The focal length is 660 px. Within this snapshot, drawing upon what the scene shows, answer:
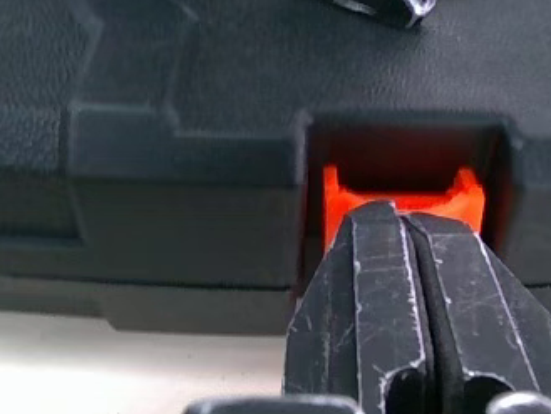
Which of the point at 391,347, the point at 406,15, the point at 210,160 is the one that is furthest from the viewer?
the point at 406,15

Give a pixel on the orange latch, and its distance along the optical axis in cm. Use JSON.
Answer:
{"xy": [458, 203], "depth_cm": 11.4}

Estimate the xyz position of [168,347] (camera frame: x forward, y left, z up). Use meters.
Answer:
(0.154, 0.024, -0.032)

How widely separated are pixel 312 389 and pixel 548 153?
2.75 inches

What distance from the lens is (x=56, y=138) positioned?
0.114m

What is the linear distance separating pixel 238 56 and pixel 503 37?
0.177 ft

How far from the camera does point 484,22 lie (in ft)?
0.444

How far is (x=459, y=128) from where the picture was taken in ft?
0.373

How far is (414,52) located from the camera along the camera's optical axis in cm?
12.7

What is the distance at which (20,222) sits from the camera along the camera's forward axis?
12.4cm

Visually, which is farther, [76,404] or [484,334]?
[76,404]

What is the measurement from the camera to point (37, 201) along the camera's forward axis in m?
0.119

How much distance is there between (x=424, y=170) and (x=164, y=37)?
0.055 m

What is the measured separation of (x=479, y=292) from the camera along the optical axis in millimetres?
70

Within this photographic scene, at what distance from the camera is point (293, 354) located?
6.9cm

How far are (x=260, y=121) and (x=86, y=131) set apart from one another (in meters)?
0.029

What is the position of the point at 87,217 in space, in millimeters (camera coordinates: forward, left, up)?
(120, 32, -2)

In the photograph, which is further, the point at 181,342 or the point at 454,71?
the point at 181,342
